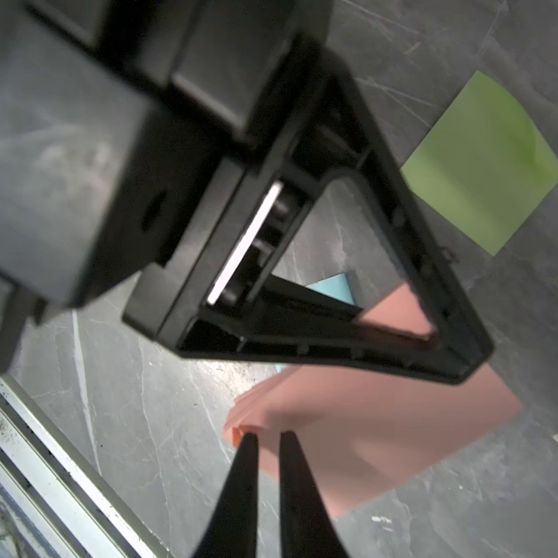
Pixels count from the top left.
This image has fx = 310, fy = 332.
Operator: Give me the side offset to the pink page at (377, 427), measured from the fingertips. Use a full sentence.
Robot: The TCP must translate sideways to align with the pink page at (377, 427), by 3.5 centimetres right.
